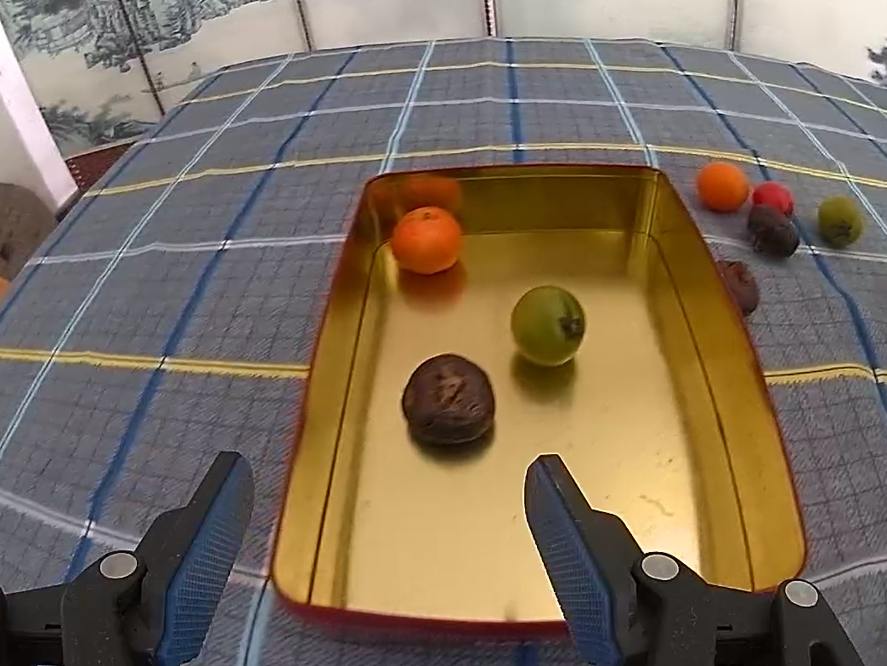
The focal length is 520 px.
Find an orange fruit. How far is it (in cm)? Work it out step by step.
Position in the image: (426, 239)
Edge pixels: (391, 248), (461, 234)
Size in pixels = sqrt((461 - 391)^2 + (248 - 234)^2) = 71 px
True size ≈ 4.0 cm
Depth = focal length * true size / size in pixels = 520 * 4.0 / 71 = 29.3 cm
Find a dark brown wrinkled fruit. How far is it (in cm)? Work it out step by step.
Position in the image: (449, 398)
Edge pixels: (401, 404), (494, 404)
Size in pixels = 494 - 401 = 93 px
True size ≈ 3.9 cm
Depth = focal length * true size / size in pixels = 520 * 3.9 / 93 = 21.8 cm
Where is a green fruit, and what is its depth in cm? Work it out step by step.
Position in the image: (548, 325)
Edge pixels: (548, 285), (548, 367)
Size in pixels = 367 - 285 = 82 px
True size ≈ 3.7 cm
Depth = focal length * true size / size in pixels = 520 * 3.7 / 82 = 23.5 cm
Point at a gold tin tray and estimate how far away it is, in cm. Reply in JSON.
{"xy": [708, 361], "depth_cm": 21.4}
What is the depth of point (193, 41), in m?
1.16
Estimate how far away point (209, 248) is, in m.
0.36
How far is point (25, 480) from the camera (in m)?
0.24
